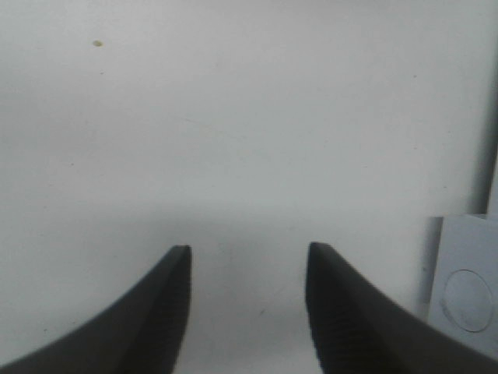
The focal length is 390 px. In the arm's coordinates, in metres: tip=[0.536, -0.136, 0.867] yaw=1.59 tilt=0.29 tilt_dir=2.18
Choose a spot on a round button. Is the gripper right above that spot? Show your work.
Round button: pixel (468, 298)
Going straight down, the gripper lands at: (196, 185)
Gap right in the picture ≈ 0.154 m
Gap up in the picture ≈ -0.063 m
Picture right, in the arm's axes = (cos(yaw), sin(yaw)) = (cos(1.59), sin(1.59)) = (-0.019, 1.000)
Picture up, in the arm's axes = (-sin(yaw), cos(yaw)) = (-1.000, -0.019)
Move = gap right × picture right + gap up × picture up = 0.154 × (-0.019, 1.000) + (-0.063) × (-1.000, -0.019) = (0.060, 0.155) m
Target = tip + move = (0.536, -0.136) + (0.060, 0.155) = (0.596, 0.019) m
Distance to move = √(0.060² + 0.155²) = 0.166 m
Lined up (within 0.02 m)? 0.166 ≥ 0.02, so no
